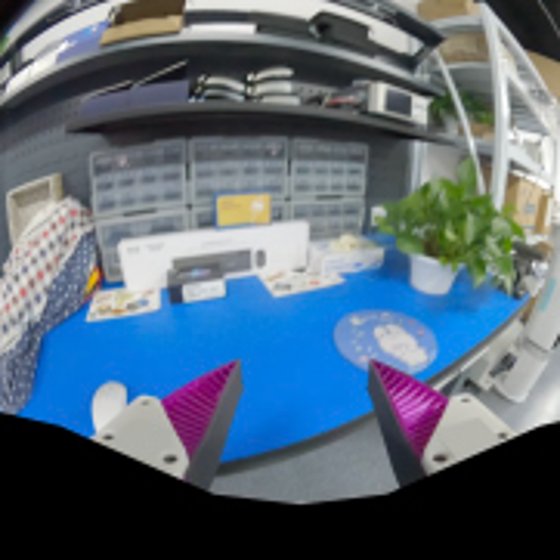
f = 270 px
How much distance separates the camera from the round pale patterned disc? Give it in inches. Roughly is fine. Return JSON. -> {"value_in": 20}
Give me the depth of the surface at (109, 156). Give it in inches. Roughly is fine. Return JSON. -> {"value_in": 21}
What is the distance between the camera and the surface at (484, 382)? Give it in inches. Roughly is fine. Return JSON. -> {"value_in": 42}
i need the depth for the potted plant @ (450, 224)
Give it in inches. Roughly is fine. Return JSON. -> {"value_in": 20}
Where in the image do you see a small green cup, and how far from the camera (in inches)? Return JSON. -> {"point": null, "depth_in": null}
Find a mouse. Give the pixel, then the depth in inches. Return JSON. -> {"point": [109, 403], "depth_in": 12}
